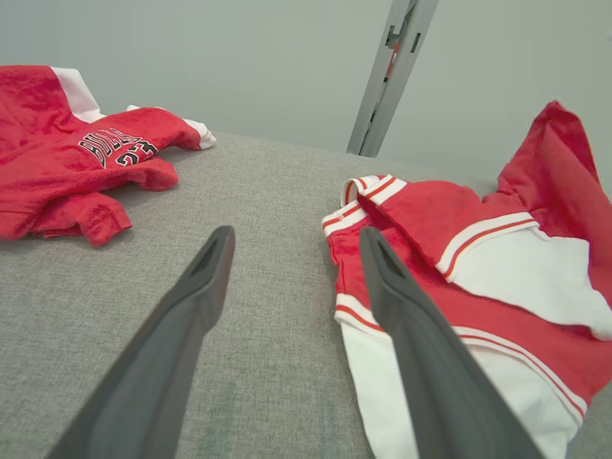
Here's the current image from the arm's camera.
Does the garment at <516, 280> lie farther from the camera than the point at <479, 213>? No.
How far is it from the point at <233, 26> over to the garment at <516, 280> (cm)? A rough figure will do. 58 centimeters.
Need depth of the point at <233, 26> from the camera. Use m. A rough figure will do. 0.54 meters.
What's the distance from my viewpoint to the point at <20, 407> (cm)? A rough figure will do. 13 centimeters.
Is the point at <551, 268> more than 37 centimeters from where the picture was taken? No.
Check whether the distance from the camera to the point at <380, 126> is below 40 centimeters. No.
